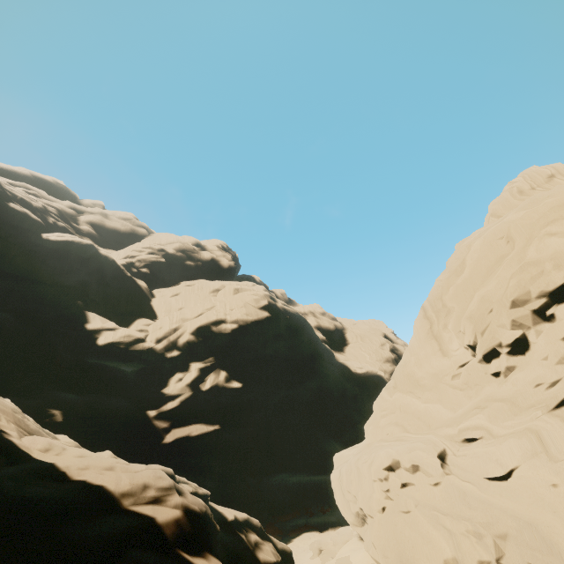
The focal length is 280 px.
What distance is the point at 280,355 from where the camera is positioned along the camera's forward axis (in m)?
53.2

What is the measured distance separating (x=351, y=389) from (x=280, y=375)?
20.1 m

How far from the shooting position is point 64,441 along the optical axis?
11734 mm

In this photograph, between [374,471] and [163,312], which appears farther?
[163,312]

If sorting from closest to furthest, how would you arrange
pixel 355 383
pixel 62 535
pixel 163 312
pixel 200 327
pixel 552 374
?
pixel 62 535
pixel 552 374
pixel 200 327
pixel 163 312
pixel 355 383

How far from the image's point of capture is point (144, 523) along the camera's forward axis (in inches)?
261

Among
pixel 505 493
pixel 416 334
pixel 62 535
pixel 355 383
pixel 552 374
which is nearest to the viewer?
pixel 62 535

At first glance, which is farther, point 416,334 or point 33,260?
point 33,260

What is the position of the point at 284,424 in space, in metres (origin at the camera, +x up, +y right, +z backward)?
(-22.71, 0.35, -45.00)

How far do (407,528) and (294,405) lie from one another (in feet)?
117

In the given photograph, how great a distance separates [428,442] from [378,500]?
452 centimetres

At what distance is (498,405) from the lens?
16.4 m

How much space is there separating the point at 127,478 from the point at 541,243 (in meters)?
23.2

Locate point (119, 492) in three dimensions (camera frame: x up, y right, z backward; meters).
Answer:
(-5.35, -4.14, -7.18)

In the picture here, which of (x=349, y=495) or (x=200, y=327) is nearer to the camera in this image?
(x=349, y=495)

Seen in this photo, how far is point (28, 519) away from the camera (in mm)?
5656

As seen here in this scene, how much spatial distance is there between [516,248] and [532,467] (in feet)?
42.2

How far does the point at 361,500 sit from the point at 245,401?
27.0 m

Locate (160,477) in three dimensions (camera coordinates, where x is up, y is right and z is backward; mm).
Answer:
(-5429, -3370, -7844)

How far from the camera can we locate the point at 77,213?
72.8m

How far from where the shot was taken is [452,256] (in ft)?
81.9

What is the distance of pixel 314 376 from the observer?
178 ft

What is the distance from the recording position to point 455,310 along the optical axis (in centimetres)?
2191
